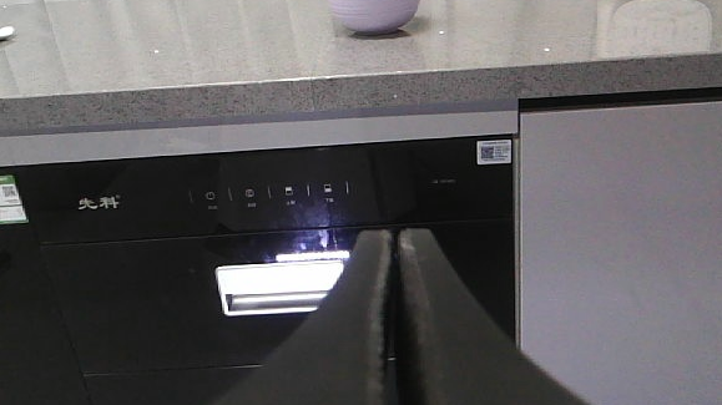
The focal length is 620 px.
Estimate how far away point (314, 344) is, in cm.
7.8
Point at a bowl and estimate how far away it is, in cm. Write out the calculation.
Location: (372, 4)
Endpoints: (330, 10), (417, 4)
Span in pixels = √((417 - 330)² + (10 - 4)²) = 87 px
Actual span ≈ 11.2 cm
Depth = focal length · actual span / span in pixels = 620 · 11.2 / 87 = 79.8 cm
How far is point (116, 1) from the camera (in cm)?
123.1
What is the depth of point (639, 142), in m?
0.696
